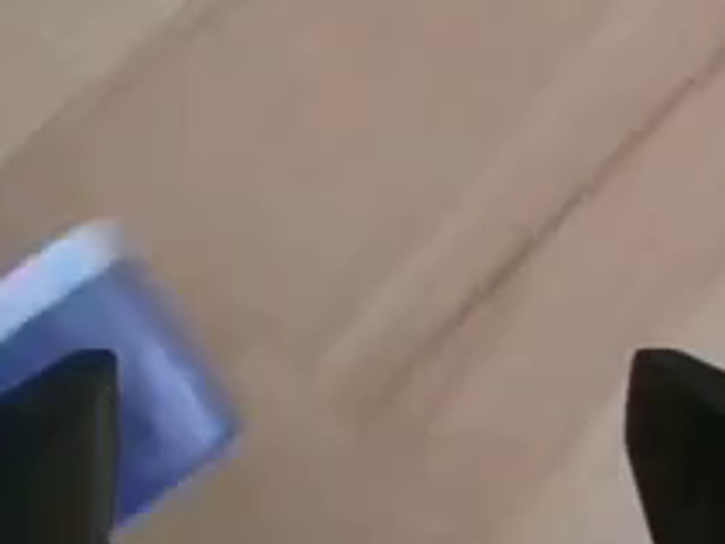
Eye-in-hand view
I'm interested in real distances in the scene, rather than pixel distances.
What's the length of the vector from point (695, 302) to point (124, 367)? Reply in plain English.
I get 3.7 inches.
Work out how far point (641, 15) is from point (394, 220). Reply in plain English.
~2.1 inches
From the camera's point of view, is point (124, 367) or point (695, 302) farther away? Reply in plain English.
Point (695, 302) lies farther out.
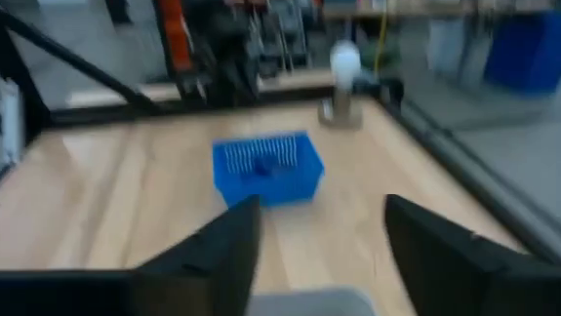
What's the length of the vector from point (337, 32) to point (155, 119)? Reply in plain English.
I get 90.0 inches.
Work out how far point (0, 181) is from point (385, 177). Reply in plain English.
~24.5 inches
